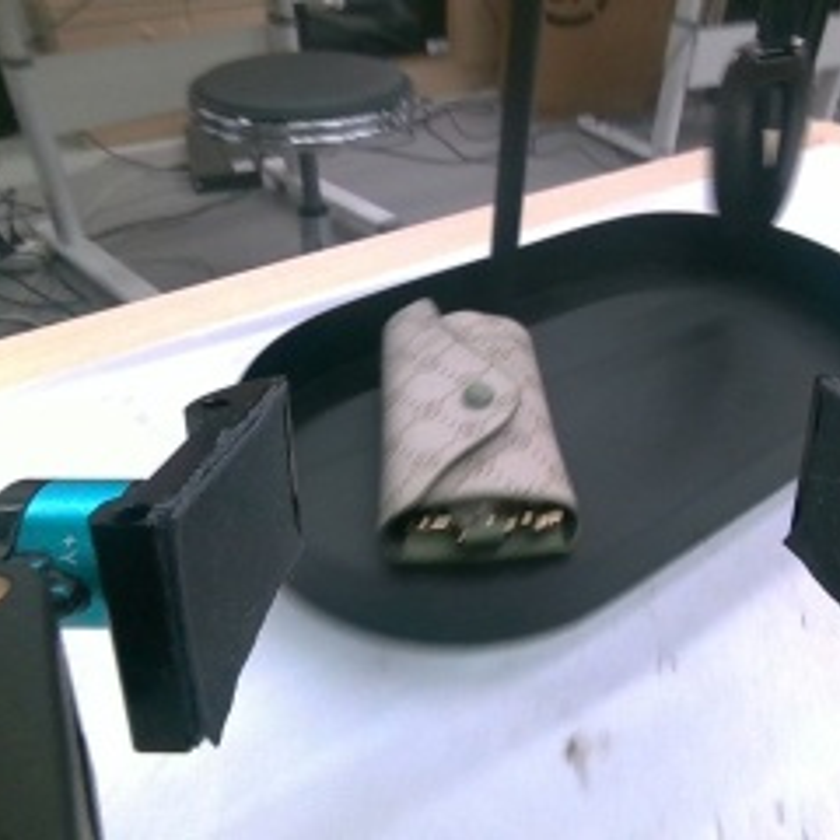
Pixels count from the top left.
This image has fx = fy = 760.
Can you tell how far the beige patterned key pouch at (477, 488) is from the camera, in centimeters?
I'd say 23.3 centimeters.

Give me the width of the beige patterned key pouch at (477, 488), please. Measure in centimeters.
I'd put it at 5.7 centimeters.

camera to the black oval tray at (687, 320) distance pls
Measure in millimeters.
Depth: 366 millimeters.

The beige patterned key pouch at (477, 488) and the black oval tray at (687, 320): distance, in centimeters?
I get 18.1 centimeters.

